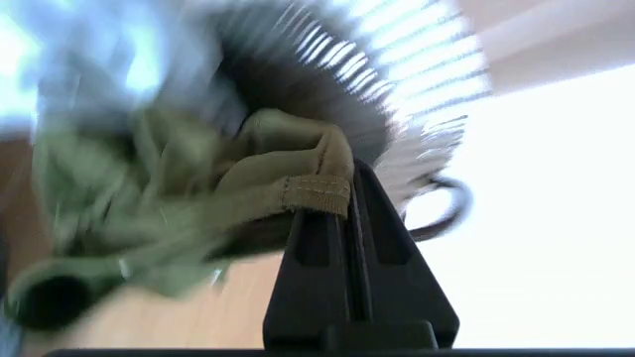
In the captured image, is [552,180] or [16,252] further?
[552,180]

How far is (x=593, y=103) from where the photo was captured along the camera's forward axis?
1.978 ft

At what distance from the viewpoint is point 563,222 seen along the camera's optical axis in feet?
1.950

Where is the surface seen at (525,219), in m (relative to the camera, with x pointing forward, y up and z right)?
(0.647, -0.084, 0.417)

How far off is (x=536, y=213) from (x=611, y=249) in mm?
125

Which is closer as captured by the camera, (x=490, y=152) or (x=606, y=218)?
(x=606, y=218)

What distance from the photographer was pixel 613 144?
56.6 cm

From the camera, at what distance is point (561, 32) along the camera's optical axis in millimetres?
662

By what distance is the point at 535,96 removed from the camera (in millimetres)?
693

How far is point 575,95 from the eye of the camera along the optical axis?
629 millimetres

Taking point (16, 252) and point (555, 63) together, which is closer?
point (16, 252)

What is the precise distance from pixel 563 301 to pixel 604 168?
9.72 inches

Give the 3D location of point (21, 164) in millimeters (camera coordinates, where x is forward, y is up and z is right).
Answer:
(473, 20, -436)

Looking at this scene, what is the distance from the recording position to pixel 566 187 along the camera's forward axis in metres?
0.606

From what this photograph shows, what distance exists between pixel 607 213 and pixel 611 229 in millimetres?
27

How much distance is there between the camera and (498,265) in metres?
0.660

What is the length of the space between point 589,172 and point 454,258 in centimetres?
30.4

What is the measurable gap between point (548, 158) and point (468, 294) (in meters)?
0.321

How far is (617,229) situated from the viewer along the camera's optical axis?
1.753ft

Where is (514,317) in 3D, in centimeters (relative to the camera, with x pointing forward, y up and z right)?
(60.9, -26.5, 37.3)

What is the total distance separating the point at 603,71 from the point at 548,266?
376 mm
